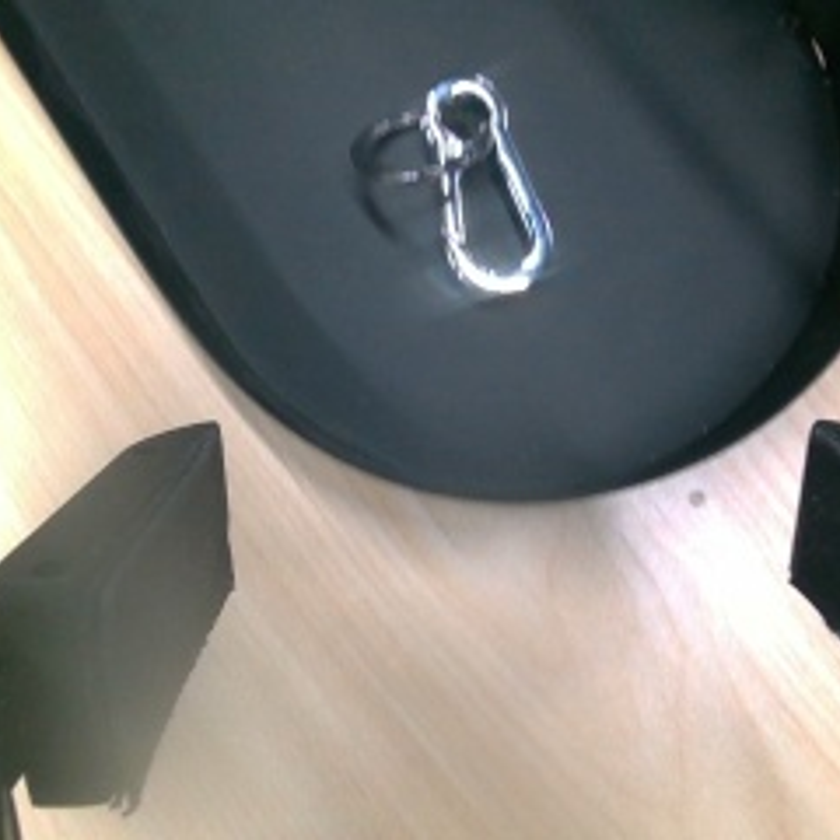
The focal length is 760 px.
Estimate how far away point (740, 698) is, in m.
0.162
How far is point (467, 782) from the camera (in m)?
0.161
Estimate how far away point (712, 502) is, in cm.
16.6
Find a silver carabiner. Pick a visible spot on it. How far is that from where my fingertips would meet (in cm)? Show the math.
Where the fingertips would meet: at (503, 463), depth ≈ 11.2 cm
Silver carabiner: at (456, 92), depth ≈ 17.4 cm
Forward = object depth - fingertip depth = 17.4 - 11.2 = 6.2 cm
Right of the fingertips ≈ -0.6 cm
Down from the fingertips ≈ -8.2 cm
Straight-line distance = √(forward² + right² + down²) = √(6.2² + (-0.6)² + (-8.2)²) = 10.3 cm
